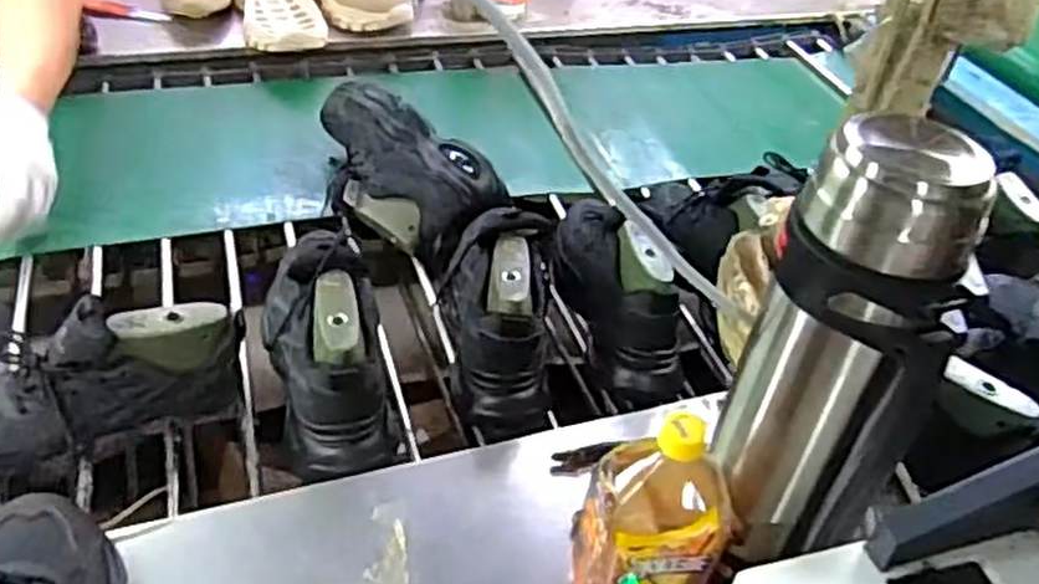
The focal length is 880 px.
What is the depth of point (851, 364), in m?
0.549
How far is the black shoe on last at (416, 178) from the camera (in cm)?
110.9
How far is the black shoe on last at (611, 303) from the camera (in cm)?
99.3
